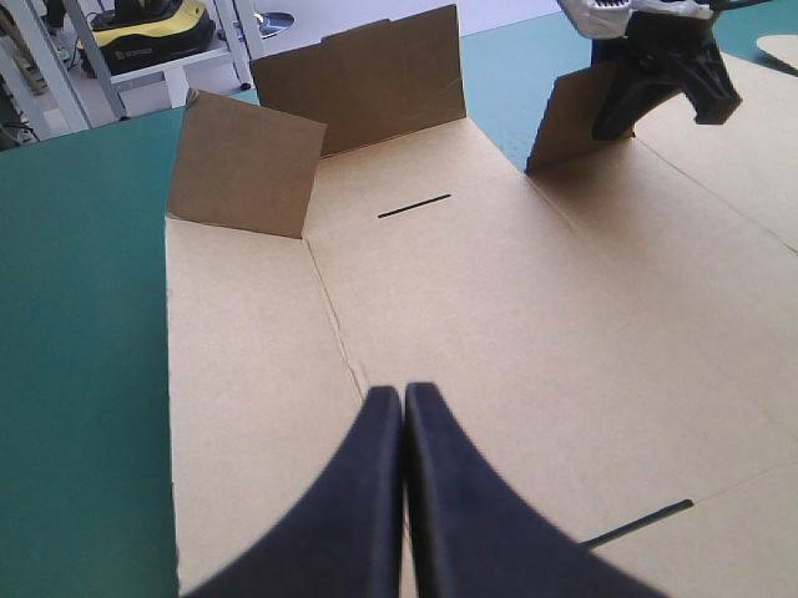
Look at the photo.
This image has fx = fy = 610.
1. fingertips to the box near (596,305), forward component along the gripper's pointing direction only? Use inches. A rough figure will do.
Close to 9 in.
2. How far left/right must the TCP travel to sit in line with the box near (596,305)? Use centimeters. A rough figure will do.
I'd say 12 cm to the right.
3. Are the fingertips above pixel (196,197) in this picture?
No.
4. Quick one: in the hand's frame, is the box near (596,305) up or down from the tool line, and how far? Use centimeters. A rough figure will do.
It's 8 cm down.
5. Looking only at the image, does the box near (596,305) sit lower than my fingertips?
No.
